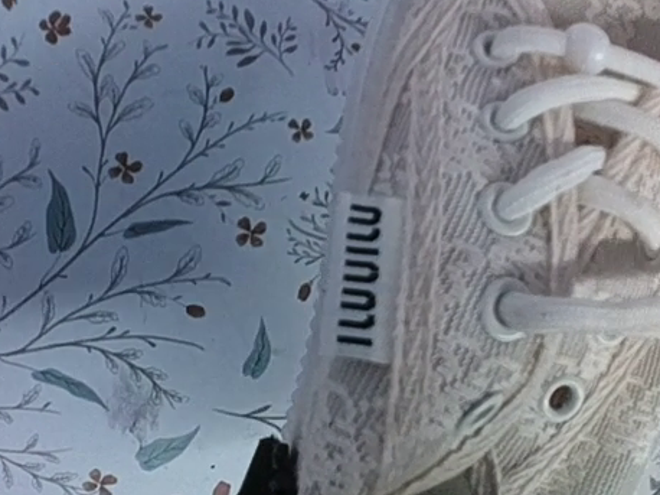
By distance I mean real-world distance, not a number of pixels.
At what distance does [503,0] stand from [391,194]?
0.048m

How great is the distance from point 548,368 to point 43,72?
0.223 metres

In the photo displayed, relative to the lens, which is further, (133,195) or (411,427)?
(133,195)

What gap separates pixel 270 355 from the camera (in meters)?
0.214

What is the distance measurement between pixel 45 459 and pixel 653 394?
0.711 feet

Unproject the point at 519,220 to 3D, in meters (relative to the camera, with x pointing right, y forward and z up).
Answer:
(0.029, 0.072, 0.004)

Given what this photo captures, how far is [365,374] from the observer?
7.2 cm

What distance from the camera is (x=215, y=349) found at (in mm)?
206

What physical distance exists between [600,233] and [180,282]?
170 millimetres

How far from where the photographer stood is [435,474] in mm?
66

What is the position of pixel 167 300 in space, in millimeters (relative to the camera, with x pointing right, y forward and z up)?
(-69, 201, -23)

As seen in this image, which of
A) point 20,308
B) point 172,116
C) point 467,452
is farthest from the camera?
point 172,116

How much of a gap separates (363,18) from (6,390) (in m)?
0.254

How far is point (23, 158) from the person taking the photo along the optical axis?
0.596 feet

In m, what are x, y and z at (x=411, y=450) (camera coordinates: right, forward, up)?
(0.012, 0.067, -0.030)

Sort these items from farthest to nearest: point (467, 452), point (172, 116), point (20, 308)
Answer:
point (172, 116)
point (20, 308)
point (467, 452)

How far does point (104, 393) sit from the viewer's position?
0.616 ft

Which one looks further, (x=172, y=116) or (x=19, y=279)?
(x=172, y=116)

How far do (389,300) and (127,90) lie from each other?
180mm

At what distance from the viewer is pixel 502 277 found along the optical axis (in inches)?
2.74

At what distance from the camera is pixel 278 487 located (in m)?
0.076

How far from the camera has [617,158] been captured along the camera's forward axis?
0.245 ft

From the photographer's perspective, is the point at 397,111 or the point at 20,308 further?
the point at 20,308
